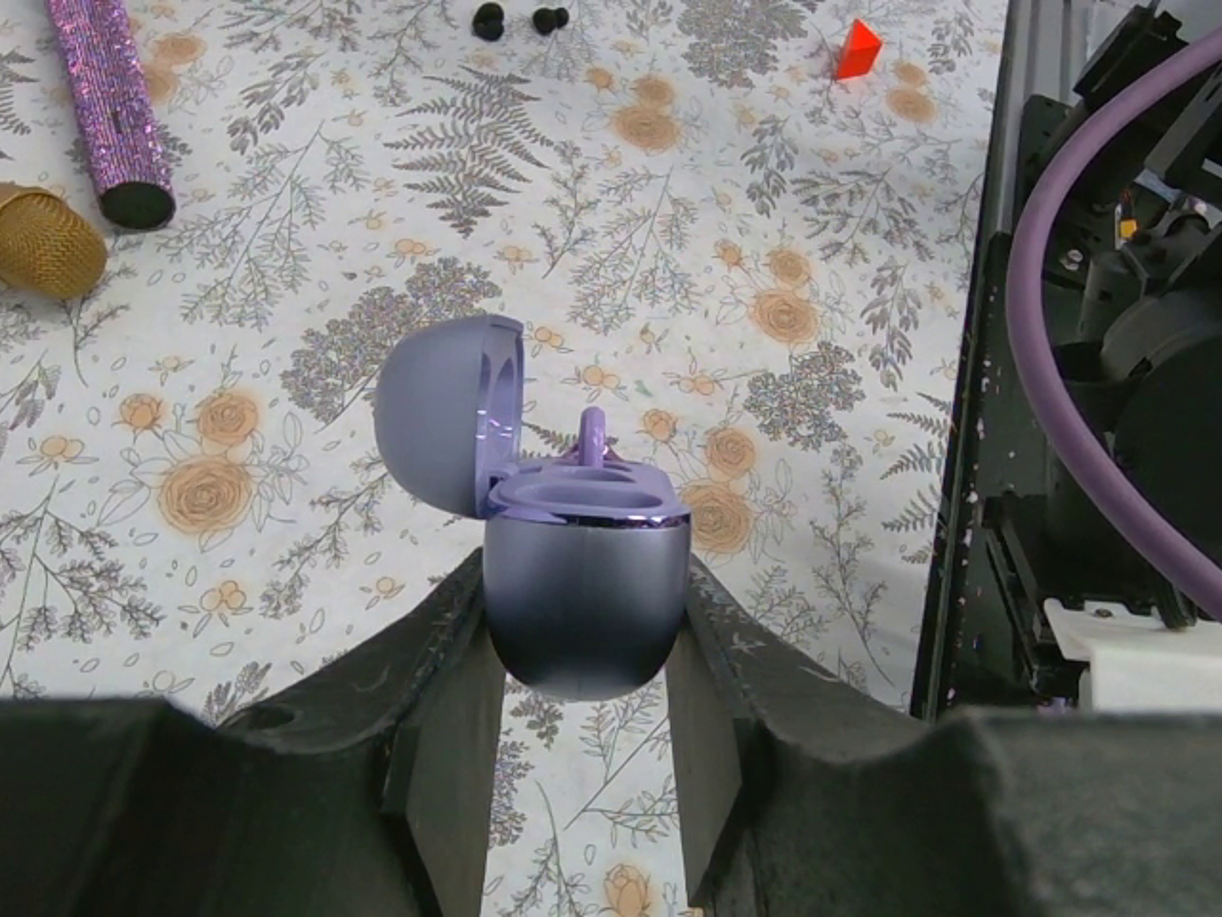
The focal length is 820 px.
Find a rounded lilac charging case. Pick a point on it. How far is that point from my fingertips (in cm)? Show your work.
Where the fingertips would meet: at (585, 570), depth ≈ 14.9 cm
Rounded lilac charging case: at (585, 514), depth ≈ 9.7 cm
Ahead = object depth - fingertip depth = 9.7 - 14.9 = -5.2 cm
Right of the fingertips ≈ 0.1 cm
Down from the fingertips ≈ -1.3 cm
Distance = sqrt(ahead^2 + right^2 + down^2) = sqrt((-5.2)^2 + 0.1^2 + (-1.3)^2) = 5.4 cm
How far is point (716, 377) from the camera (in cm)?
45.3
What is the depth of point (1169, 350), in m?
0.19
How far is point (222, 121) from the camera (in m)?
0.48
